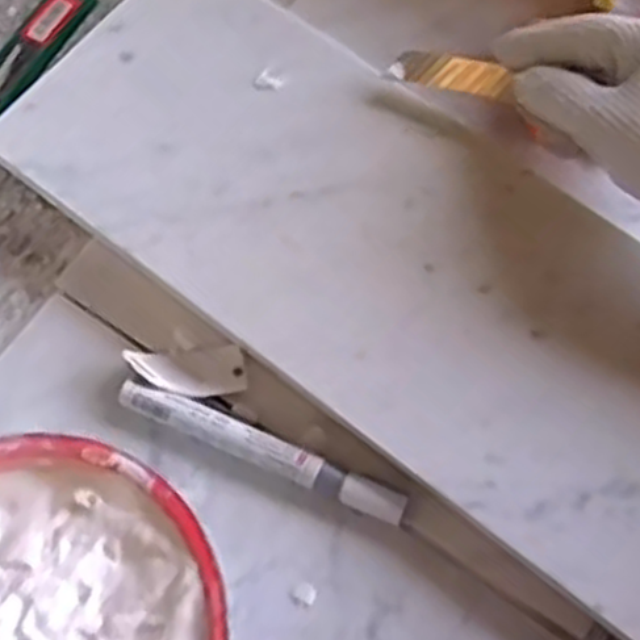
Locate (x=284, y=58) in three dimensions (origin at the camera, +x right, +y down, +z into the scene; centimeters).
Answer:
(-1.8, -13.6, 50.3)

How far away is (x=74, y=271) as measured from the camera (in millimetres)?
515

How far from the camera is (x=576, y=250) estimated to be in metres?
0.449

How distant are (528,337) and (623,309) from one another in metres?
0.045

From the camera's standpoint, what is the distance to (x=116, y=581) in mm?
424

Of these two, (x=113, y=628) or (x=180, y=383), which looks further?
(x=180, y=383)

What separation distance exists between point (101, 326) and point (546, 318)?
0.219m

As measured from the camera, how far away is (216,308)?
0.466m

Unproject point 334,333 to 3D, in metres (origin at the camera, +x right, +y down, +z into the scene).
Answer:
(0.007, 0.006, 0.452)

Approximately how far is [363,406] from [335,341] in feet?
0.108

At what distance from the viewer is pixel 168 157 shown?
1.620 ft

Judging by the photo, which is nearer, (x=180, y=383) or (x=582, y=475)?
(x=582, y=475)

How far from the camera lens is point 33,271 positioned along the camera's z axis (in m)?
0.526

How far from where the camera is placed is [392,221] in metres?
0.465

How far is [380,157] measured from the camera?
1.567 ft

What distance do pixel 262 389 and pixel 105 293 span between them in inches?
3.84

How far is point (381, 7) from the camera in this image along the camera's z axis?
1.791 feet

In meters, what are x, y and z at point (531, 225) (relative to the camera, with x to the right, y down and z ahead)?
(0.101, -0.045, 0.459)

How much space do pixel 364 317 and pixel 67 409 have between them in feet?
0.495

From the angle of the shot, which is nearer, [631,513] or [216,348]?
[631,513]

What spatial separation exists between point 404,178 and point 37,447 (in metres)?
0.205
